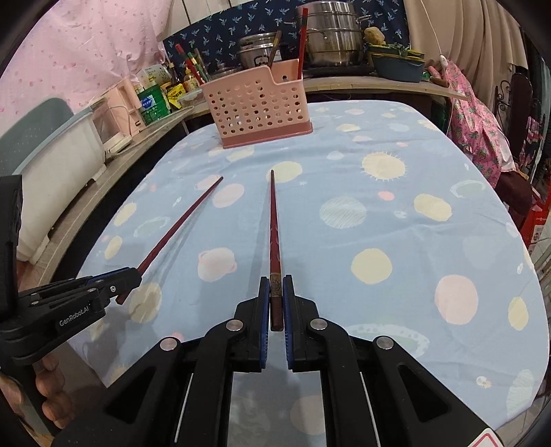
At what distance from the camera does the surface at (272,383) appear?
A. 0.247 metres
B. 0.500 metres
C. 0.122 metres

C

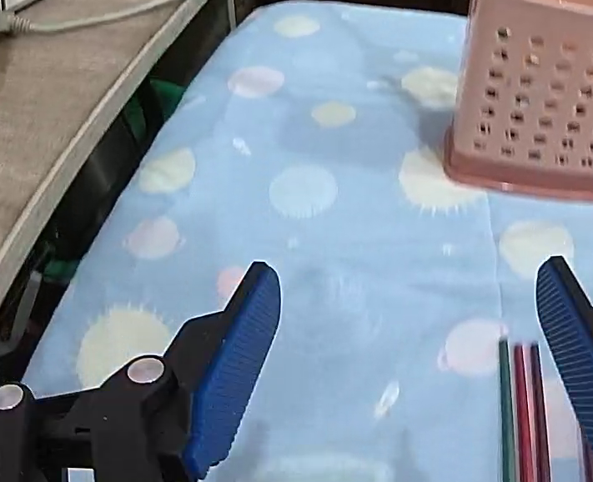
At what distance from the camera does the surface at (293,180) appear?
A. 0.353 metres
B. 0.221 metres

A

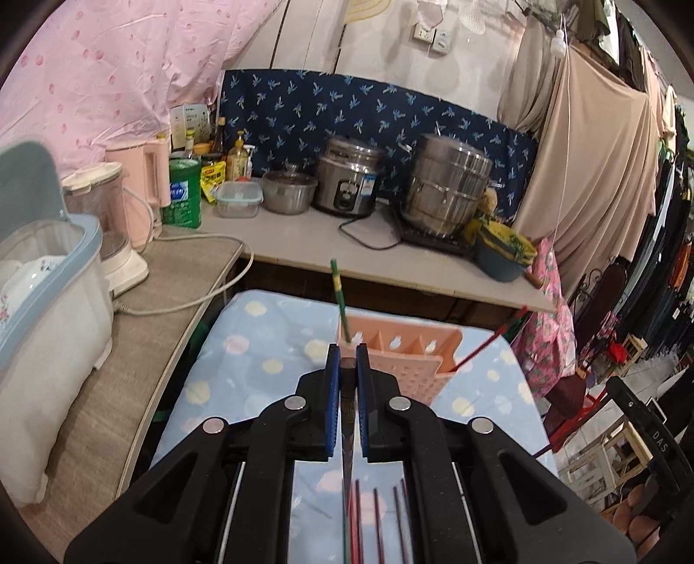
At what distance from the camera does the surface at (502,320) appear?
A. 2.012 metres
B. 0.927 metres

B

